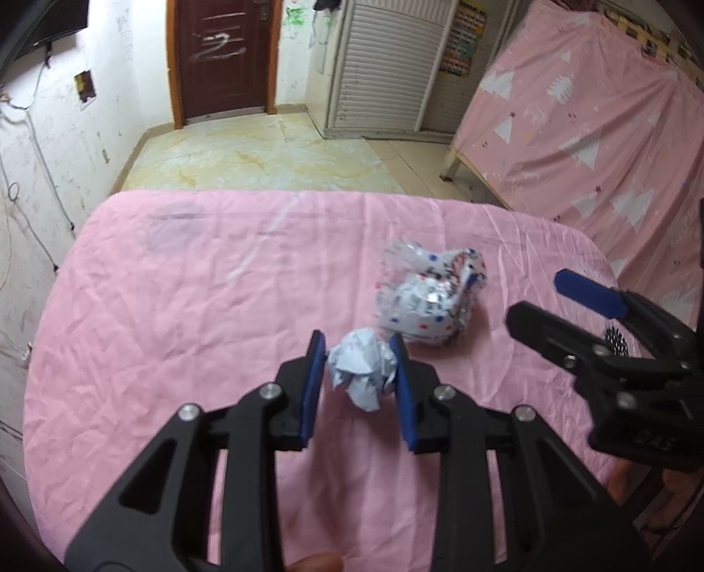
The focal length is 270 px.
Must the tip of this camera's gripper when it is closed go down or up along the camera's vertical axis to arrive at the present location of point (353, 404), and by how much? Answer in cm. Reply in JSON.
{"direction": "down", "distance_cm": 2.7}

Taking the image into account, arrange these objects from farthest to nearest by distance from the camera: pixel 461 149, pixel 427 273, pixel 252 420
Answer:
pixel 461 149 → pixel 427 273 → pixel 252 420

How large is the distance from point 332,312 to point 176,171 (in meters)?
1.765

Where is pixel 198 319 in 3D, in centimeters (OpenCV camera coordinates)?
(-8.7, 2.3, 13.1)

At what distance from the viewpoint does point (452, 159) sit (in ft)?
5.081

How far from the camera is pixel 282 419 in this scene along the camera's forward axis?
0.232 feet

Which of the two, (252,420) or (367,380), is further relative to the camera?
(367,380)

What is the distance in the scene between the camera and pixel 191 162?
140.5 cm

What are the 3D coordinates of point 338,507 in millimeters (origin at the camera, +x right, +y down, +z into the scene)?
(-8, 104, 90)

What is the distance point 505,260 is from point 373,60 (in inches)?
70.46

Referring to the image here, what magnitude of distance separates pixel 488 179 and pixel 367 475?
1565 millimetres

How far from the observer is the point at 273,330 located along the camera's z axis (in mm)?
137

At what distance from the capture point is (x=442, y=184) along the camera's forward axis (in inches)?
65.19

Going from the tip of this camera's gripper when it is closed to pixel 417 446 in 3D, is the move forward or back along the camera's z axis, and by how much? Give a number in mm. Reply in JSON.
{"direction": "back", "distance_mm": 65}

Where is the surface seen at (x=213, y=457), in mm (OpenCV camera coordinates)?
(-45, 57, 63)

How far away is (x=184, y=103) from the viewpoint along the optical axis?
1542mm

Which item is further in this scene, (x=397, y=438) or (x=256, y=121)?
(x=256, y=121)

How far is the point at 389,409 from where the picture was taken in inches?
4.85

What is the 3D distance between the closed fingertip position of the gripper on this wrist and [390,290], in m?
0.038

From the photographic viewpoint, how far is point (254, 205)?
18.5 cm

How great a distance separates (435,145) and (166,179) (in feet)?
6.678

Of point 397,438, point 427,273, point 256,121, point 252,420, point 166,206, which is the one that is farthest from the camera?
point 256,121

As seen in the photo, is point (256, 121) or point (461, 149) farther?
point (256, 121)

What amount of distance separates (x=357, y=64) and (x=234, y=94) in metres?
1.085

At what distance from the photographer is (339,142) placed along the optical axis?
68.97 inches

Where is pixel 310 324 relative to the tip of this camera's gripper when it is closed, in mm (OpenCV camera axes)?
(-24, -10, 13)

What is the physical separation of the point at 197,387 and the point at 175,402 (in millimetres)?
16
